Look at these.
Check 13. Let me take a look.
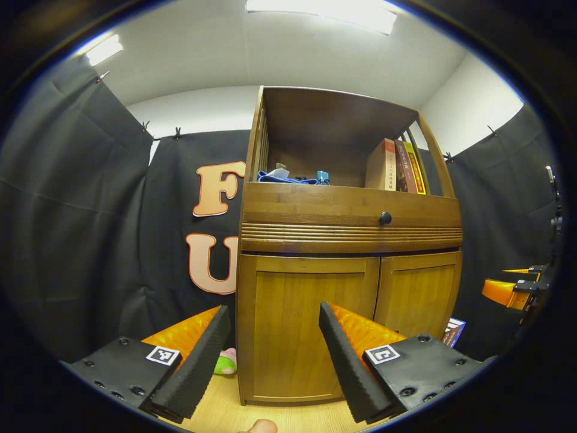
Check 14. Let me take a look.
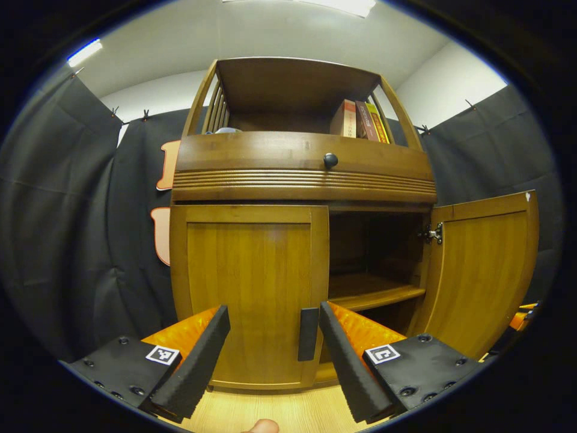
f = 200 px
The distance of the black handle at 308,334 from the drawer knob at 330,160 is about 0.34 m.
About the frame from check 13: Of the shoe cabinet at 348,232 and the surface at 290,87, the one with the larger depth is the surface at 290,87.
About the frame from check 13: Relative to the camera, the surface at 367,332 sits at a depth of 0.09 m.
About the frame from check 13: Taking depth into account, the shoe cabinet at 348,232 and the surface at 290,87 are 0.55 m apart.
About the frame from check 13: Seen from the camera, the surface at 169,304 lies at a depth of 0.73 m.
